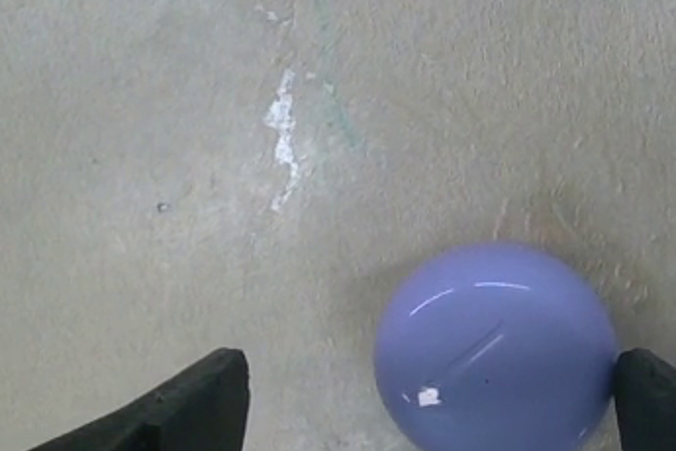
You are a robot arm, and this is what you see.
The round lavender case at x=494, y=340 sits 14 millimeters from the gripper's fingertips.
